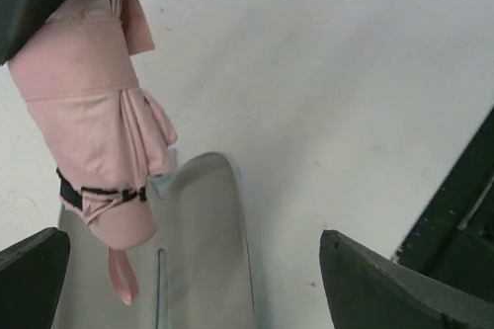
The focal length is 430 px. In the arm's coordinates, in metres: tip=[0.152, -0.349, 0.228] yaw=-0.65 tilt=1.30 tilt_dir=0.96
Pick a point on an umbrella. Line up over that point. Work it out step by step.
Umbrella: pixel (101, 119)
Spot straight below the gripper: (237, 315)
Gap right in the picture ≈ -0.040 m
Gap up in the picture ≈ 0.055 m
Picture right, in the arm's axes = (cos(yaw), sin(yaw)) = (cos(-0.65), sin(-0.65)) = (0.796, -0.605)
Picture up, in the arm's axes = (-sin(yaw), cos(yaw)) = (0.605, 0.796)
Move = gap right × picture right + gap up × picture up = -0.040 × (0.796, -0.605) + 0.055 × (0.605, 0.796) = (0.001, 0.068) m
Target = tip + move = (0.152, -0.349) + (0.001, 0.068) = (0.153, -0.281) m
Length of the move = √(0.001² + 0.068²) = 0.068 m
Lined up already (within 0.02 m)? 0.068 ≥ 0.02, so no
